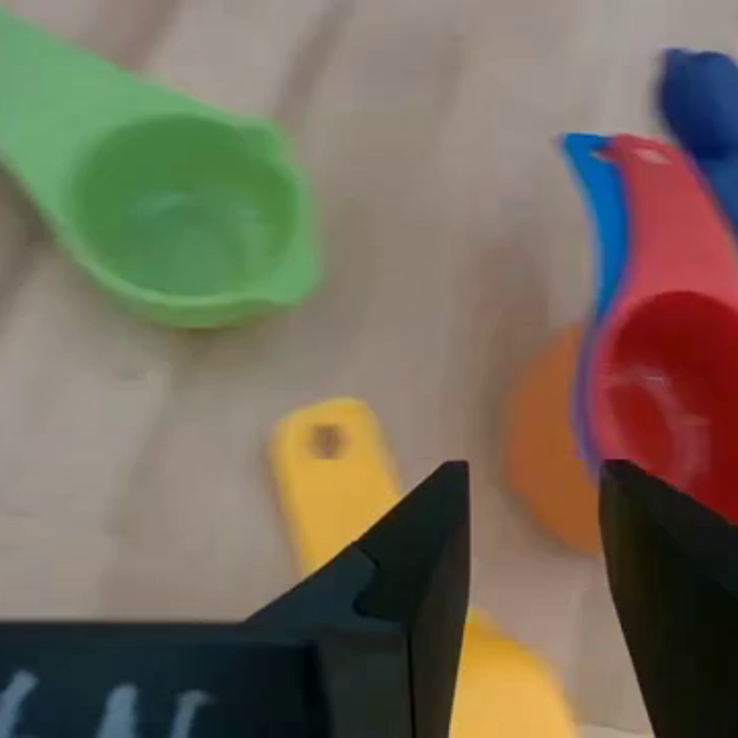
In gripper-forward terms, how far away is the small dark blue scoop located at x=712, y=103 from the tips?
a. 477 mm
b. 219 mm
b
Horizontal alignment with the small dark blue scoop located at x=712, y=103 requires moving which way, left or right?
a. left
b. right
b
